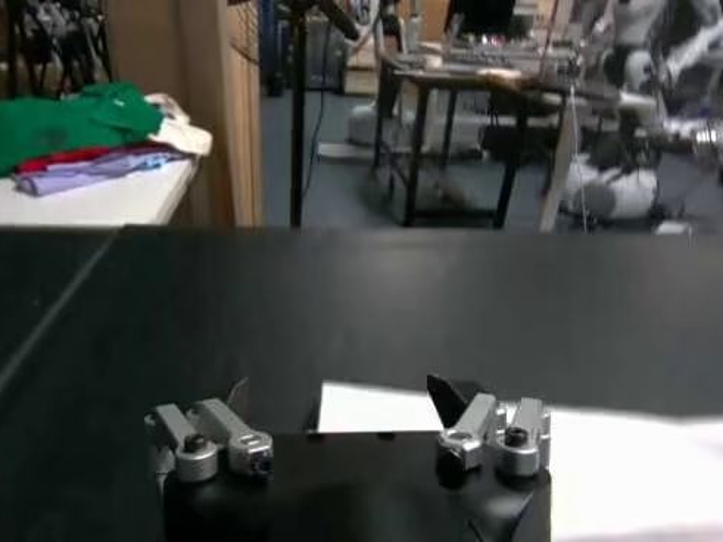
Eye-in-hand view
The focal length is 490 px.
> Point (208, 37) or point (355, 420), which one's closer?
point (355, 420)
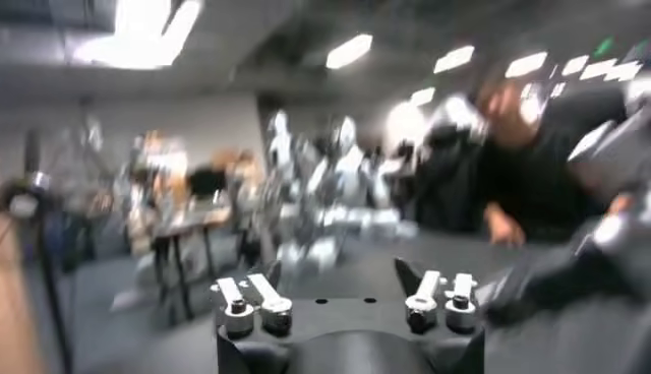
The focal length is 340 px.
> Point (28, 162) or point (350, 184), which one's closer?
point (28, 162)
